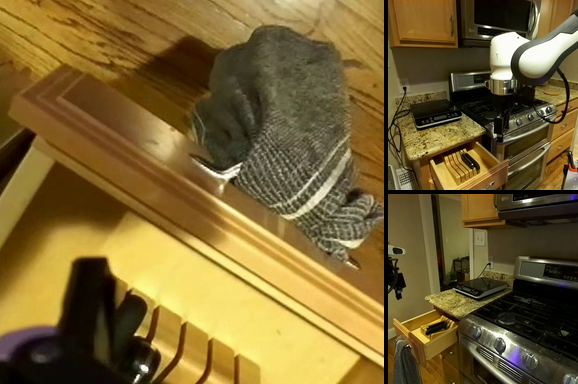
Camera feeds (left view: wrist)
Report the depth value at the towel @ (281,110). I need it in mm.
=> 485 millimetres
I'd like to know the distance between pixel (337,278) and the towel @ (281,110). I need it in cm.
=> 14.1 centimetres
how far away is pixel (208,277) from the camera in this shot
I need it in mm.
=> 477 millimetres
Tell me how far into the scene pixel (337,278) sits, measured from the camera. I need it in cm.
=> 39.0 centimetres
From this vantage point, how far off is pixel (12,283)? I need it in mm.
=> 466 millimetres
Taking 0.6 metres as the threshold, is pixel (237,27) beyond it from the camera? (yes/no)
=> yes
